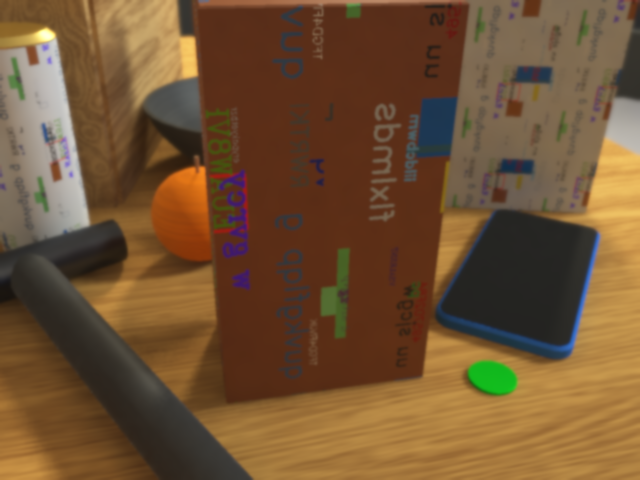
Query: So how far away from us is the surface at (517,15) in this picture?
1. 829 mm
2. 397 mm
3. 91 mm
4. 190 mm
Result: 2.
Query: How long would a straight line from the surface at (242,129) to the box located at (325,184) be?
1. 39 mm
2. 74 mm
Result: 1.
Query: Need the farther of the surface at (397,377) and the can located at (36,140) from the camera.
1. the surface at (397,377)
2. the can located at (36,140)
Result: 2.
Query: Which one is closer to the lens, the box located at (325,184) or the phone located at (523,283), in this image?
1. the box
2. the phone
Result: 1.
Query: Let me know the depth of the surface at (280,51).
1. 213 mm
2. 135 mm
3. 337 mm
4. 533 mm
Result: 1.
